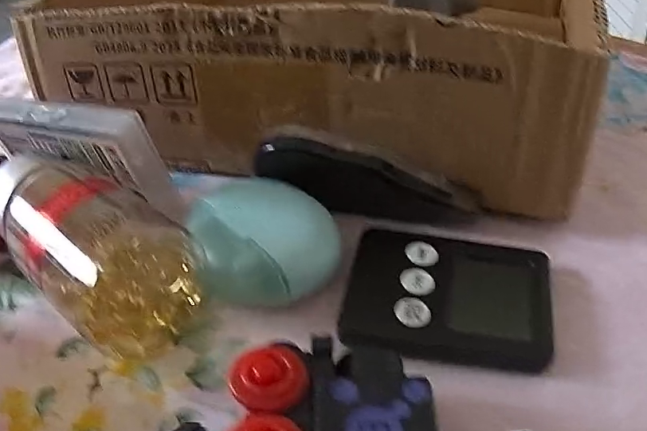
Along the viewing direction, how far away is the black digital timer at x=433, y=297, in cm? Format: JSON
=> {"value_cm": 19.0}
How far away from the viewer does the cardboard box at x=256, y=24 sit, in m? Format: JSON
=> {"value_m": 0.194}
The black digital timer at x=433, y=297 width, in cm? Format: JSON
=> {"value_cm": 6.7}
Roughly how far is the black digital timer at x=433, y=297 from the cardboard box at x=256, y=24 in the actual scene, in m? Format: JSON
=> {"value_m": 0.115}
